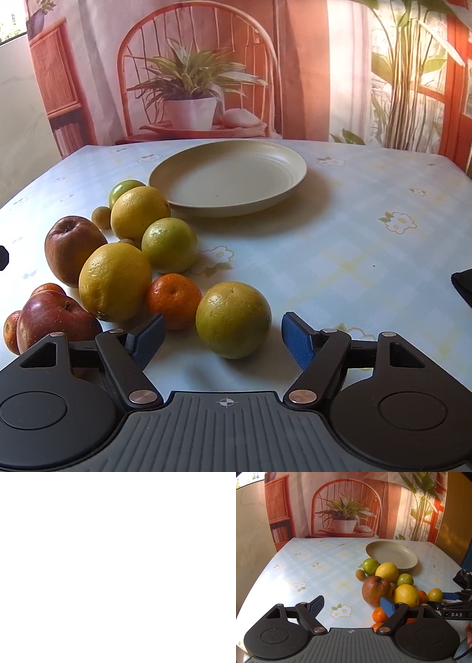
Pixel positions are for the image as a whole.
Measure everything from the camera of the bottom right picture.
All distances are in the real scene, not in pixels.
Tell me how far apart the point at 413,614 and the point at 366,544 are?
0.424 meters

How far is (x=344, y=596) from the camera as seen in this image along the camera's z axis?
25.3 centimetres

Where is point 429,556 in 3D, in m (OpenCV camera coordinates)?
(0.365, -0.068, 0.419)

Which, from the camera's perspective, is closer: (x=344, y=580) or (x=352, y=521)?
(x=344, y=580)

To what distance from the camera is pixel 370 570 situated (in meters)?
0.292

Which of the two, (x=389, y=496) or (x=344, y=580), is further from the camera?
(x=389, y=496)

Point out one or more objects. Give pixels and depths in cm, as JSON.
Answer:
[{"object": "plate", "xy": [392, 556], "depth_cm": 39.0}]

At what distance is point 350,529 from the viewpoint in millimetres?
620

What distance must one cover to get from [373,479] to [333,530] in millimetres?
386

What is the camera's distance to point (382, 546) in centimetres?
44.0

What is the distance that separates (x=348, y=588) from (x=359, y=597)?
4.0 centimetres

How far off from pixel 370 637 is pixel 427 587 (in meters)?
0.306

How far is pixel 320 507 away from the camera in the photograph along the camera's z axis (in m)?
0.528

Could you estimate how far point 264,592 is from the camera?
24.2 centimetres

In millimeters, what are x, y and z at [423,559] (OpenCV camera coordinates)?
(303, -52, 397)

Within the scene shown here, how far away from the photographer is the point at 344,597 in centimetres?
25.1

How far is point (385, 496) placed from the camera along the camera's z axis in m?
0.493

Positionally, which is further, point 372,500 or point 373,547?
point 372,500
